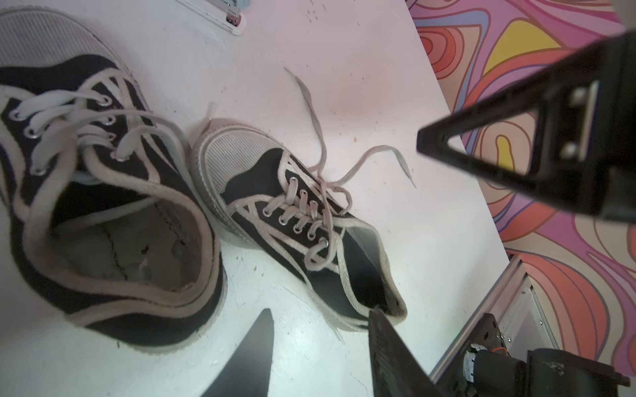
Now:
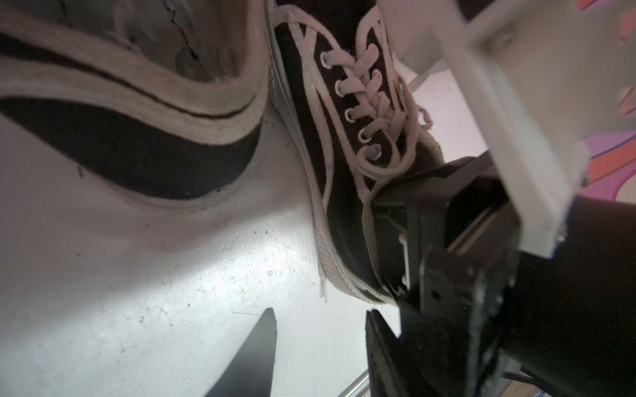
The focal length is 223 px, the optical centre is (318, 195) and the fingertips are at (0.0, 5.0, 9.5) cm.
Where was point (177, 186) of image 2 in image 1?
[171, 338]
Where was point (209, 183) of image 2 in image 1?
[190, 330]
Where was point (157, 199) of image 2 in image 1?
[160, 347]
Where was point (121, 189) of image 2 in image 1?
[139, 346]
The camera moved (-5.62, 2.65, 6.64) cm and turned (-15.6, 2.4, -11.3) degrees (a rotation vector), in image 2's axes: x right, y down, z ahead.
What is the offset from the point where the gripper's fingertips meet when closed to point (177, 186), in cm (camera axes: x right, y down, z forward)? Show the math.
In image 1: (171, 338)
Lens distortion: small, but non-square pixels can throw off triangulation
Estimated depth ≈ 7.9 cm
Right of the camera = (x - centre x) × depth / focal length = (177 - 318) × 7.9 / 223 = -5.0 cm
Down from the camera = (y - centre y) × depth / focal length = (186 - 195) × 7.9 / 223 = -0.3 cm
Offset = (right, down, depth) - fingertips = (-5.0, -0.3, 7.9) - (0.0, 5.0, 9.5) = (-5.0, -5.3, -1.6) cm
Between the fingers? no
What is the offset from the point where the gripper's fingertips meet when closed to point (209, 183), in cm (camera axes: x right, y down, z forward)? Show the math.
In image 1: (190, 330)
Lens distortion: small, but non-square pixels can throw off triangulation
Estimated depth ≈ 8.4 cm
Right of the camera = (x - centre x) × depth / focal length = (209 - 318) × 8.4 / 223 = -4.1 cm
Down from the camera = (y - centre y) × depth / focal length = (183 - 195) × 8.4 / 223 = -0.5 cm
Offset = (right, down, depth) - fingertips = (-4.1, -0.5, 8.4) - (0.0, 5.0, 9.5) = (-4.1, -5.5, -1.1) cm
Between the fingers? no
